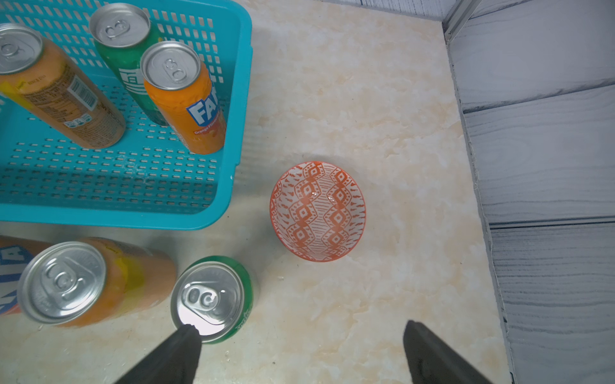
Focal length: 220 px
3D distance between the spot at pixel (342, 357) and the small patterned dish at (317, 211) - 17 centimetres
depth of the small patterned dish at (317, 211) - 30 centimetres
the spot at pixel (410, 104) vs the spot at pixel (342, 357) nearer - The spot at pixel (342, 357)
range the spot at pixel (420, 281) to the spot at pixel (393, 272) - 4 centimetres
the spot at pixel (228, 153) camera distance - 20 centimetres
